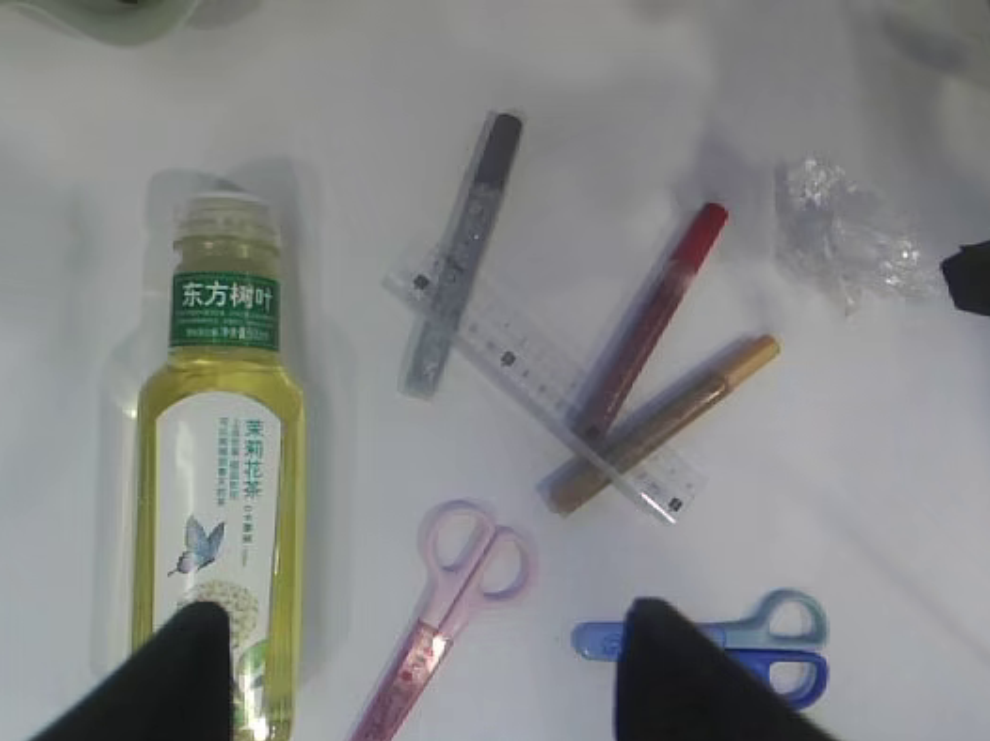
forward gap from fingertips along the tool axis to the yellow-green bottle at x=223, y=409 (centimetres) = 20.6
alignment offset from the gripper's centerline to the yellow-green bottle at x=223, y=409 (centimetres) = left by 7.0, down by 3.7
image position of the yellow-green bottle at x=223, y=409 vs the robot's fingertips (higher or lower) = higher
